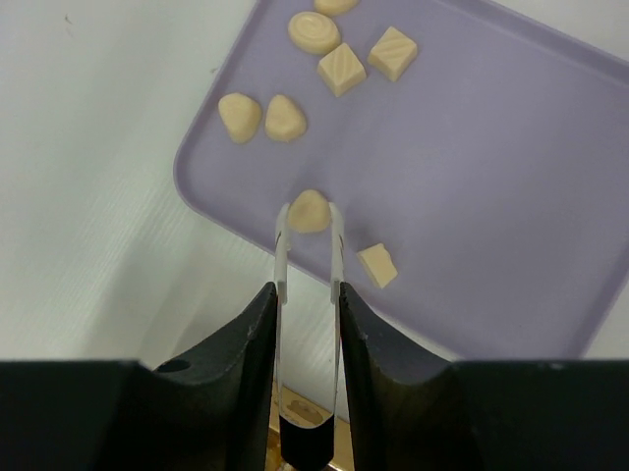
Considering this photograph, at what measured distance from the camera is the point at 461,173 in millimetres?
266

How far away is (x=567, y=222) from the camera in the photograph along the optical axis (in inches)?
10.15

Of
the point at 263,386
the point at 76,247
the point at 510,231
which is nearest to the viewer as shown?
the point at 263,386

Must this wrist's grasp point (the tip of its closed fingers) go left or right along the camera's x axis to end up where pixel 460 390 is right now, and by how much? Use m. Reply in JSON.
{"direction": "right", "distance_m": 0.017}

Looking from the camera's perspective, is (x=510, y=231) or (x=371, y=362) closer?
(x=371, y=362)

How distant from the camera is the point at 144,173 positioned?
29.4 centimetres

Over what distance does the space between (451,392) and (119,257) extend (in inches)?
11.91

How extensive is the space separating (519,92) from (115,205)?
0.307 m

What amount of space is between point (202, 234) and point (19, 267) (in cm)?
15.6

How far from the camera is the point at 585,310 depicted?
0.254 metres

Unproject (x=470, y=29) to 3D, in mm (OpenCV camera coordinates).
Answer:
(111, -145, 267)

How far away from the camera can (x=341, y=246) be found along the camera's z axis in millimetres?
273

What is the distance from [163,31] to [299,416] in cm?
30.3

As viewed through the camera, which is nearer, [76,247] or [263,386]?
[263,386]

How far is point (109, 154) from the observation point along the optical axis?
0.297 metres

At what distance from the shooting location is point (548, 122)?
0.855 ft

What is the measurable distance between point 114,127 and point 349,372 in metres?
0.280

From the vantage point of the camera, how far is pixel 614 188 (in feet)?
0.836

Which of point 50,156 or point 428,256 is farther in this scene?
point 50,156

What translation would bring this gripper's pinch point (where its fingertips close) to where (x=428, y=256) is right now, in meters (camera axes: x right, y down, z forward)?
(0.083, -0.007, 0.119)

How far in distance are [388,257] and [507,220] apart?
0.292 ft

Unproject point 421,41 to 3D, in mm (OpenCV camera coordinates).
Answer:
(77, -139, 271)

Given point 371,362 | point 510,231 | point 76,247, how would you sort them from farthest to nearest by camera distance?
1. point 76,247
2. point 510,231
3. point 371,362

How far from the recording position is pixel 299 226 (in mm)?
267

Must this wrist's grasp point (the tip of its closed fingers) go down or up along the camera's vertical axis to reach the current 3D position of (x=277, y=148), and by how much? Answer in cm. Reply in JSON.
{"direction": "up", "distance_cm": 8.5}

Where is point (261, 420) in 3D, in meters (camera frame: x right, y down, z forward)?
(-0.013, 0.048, 0.099)

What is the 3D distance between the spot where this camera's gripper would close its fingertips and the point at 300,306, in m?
0.133
